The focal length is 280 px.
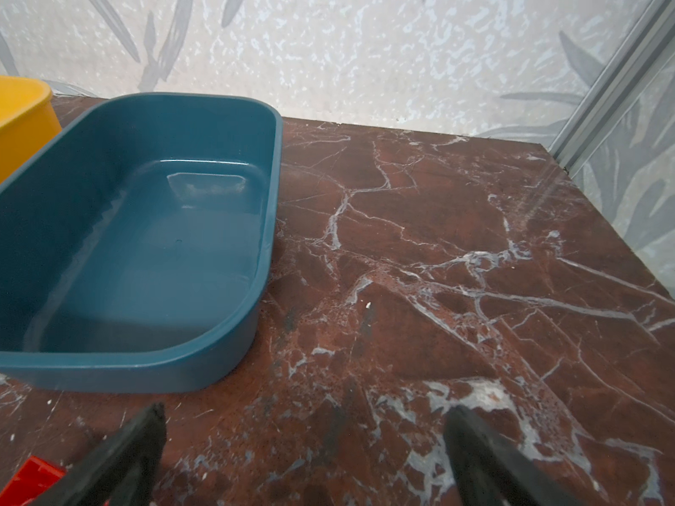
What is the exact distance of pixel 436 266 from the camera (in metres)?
0.249

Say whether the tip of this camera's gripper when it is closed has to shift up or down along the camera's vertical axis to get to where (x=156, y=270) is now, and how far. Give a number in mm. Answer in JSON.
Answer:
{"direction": "up", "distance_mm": 38}

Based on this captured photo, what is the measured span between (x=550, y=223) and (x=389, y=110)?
236 mm

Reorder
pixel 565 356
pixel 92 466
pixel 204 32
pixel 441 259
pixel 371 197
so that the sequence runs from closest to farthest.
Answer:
1. pixel 92 466
2. pixel 565 356
3. pixel 441 259
4. pixel 371 197
5. pixel 204 32

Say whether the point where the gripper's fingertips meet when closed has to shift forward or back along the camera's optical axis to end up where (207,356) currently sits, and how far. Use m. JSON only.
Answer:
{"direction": "forward", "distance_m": 0.028}

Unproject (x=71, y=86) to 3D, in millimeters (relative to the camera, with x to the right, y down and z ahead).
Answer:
(-404, -238, 384)

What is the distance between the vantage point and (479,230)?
0.287 meters

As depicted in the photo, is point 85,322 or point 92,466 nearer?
point 92,466

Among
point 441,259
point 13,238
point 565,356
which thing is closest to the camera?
point 13,238

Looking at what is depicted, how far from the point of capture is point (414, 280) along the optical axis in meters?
0.236

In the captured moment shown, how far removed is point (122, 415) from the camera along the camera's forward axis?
141 mm

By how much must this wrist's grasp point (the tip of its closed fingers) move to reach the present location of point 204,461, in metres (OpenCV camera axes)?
(-0.054, 0.048, 0.043)

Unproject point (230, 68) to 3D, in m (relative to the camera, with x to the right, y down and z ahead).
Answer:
(-0.149, -0.237, 0.377)

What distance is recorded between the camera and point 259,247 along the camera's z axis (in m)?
0.225

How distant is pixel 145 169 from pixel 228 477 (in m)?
0.266

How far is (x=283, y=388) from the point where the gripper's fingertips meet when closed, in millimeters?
79

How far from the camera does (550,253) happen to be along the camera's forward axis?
280 mm

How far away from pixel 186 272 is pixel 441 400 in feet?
0.619

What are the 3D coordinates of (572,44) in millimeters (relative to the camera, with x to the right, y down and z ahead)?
(268, -226, 371)

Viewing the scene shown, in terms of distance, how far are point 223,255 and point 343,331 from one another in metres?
0.107

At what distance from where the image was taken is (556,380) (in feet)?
0.655

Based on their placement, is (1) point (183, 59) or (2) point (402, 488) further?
(1) point (183, 59)

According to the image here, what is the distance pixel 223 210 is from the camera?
0.816 ft

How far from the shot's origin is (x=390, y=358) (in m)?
0.189

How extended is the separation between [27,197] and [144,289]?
0.087 metres

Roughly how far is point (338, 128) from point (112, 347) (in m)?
0.341
